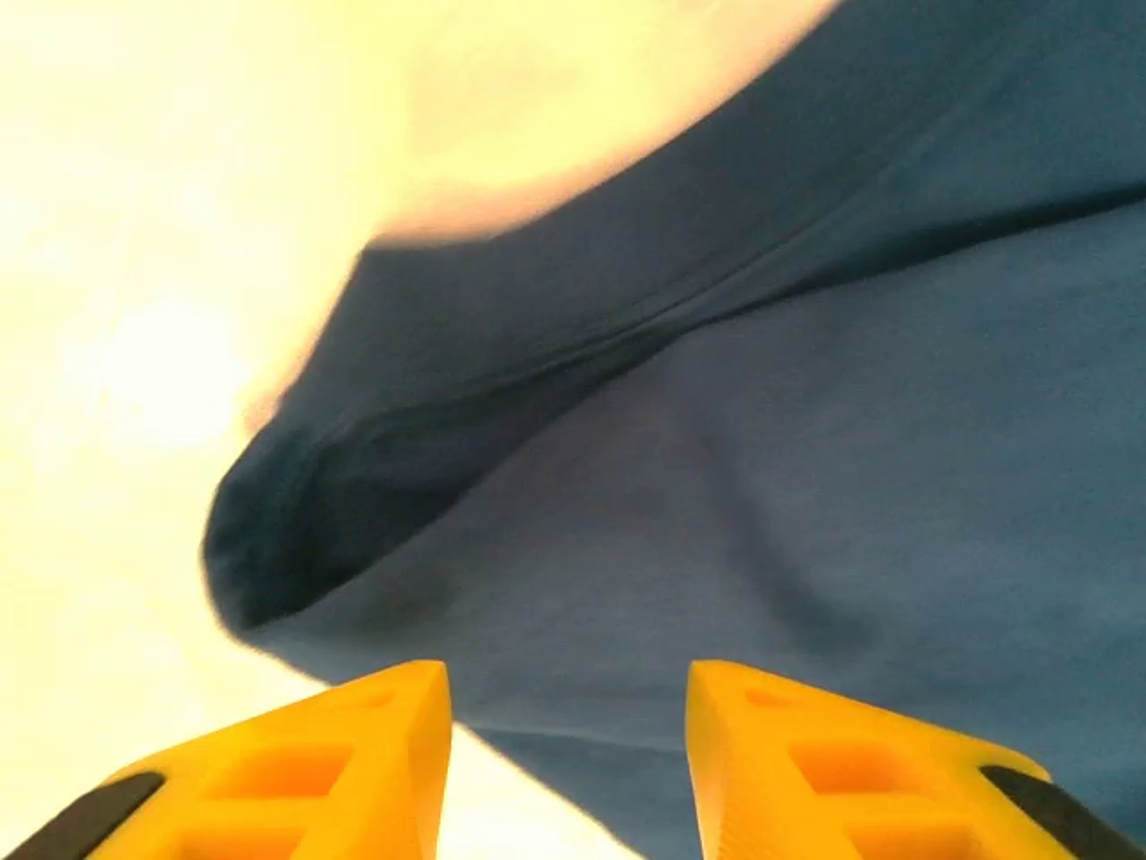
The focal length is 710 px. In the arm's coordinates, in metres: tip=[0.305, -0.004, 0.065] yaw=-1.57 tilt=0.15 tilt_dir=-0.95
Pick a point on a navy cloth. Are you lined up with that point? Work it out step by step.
Navy cloth: pixel (790, 407)
Spot straight below the gripper: (538, 542)
Offset right in the picture ≈ 0.045 m
Offset up in the picture ≈ 0.025 m
Picture right, in the arm's axes = (cos(yaw), sin(yaw)) = (cos(-1.57), sin(-1.57)) = (0.001, -1.000)
Picture up, in the arm's axes = (-sin(yaw), cos(yaw)) = (1.000, 0.001)
Move = offset right × picture right + offset up × picture up = 0.045 × (0.001, -1.000) + 0.025 × (1.000, 0.001) = (0.025, -0.045) m
Target = tip + move = (0.305, -0.004) + (0.025, -0.045) = (0.330, -0.049) m
Distance to move = √(0.025² + (-0.045)²) = 0.051 m
Lined up (within 0.02 m)? 0.051 ≥ 0.02, so no
